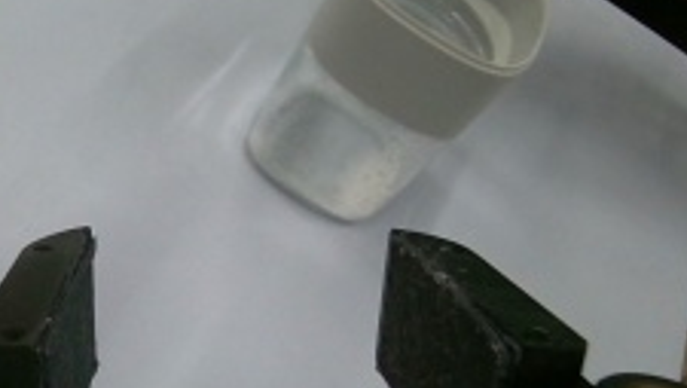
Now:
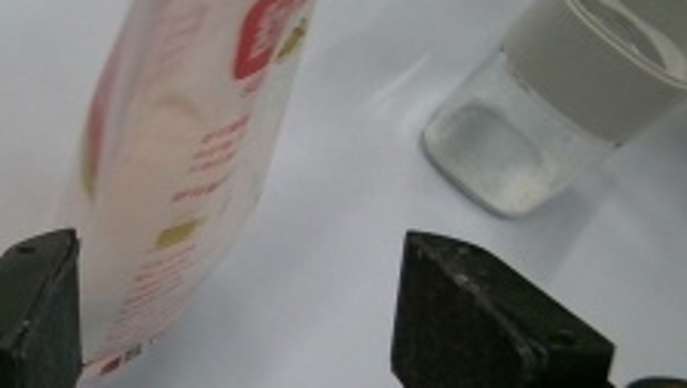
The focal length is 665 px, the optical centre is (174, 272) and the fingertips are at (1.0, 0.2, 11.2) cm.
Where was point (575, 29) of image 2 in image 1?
[380, 21]
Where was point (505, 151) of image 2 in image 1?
[341, 145]
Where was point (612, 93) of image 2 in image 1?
[432, 89]
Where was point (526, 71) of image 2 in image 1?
[336, 70]
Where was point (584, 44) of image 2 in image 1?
[393, 36]
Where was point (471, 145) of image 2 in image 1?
[301, 145]
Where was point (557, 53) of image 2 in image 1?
[365, 48]
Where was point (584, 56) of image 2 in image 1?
[392, 50]
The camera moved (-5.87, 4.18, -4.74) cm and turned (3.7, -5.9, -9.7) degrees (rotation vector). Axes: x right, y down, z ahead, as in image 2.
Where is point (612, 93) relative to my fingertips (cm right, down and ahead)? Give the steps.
Same point in image 1: (432, 89)
Lens distortion: small
With the camera's turn undone = (432, 89) rotated by (-3.7, 5.9, 9.7) degrees = (535, 180)
Disparity in y = 180 - 93 = 87 px
Pixels from centre = 180 - 272 = -92 px
Depth = (focal length * move down - pixels from centre * move ahead) / disparity = (665 * 4.18 - (-92) * (-4.74)) / 87 = (2779.7 - 436.08) / 87 = 2343.62 / 87 = 26.9 cm
Right of the camera: about 17.9 cm
Down from the camera: about -7.3 cm
From the fingertips = (right, down, depth) - fingertips = (17.9, -7.3, 26.9) - (1.0, 0.2, 11.2) = (16.9, -7.5, 15.7) cm
Would closing now pinch that exact spot? no
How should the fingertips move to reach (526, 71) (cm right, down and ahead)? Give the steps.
Same point in image 1: (336, 70)
Lens distortion: small
With the camera's turn undone = (336, 70) rotated by (-3.7, 5.9, 9.7) degrees = (436, 146)
Disparity in x = 436 - 526 = -90 px
Pixels from centre = 436 - 174 = 262 px
Depth = (focal length * move right - pixels from centre * move ahead) / disparity = (665 * (-5.87) - 262 * (-4.74)) / (-90) = (-3903.55 - (-1241.88)) / (-90) = -2661.67 / (-90) = 29.6 cm
Right of the camera = (x - centre x) * depth / focal length = (526 - 174) * 29.6 / 665 = 15.7 cm
Down from the camera = (y - centre y) * depth / focal length = (71 - 272) * 29.6 / 665 = -8.9 cm
From the fingertips = (right, down, depth) - fingertips = (15.7, -8.9, 29.6) - (1.0, 0.2, 11.2) = (14.7, -9.1, 18.4) cm
Would closing now pinch that exact spot? no
